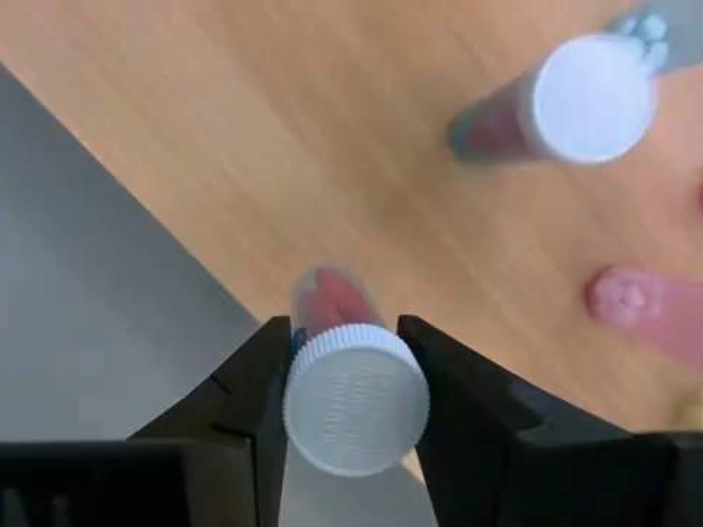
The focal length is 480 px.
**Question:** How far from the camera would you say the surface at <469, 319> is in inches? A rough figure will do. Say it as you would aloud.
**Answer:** seven inches

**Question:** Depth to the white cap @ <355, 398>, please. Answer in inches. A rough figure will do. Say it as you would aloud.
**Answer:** three inches

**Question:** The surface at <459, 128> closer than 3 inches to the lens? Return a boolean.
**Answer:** false

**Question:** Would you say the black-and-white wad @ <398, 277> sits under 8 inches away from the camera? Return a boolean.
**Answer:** black-and-white wad not visible

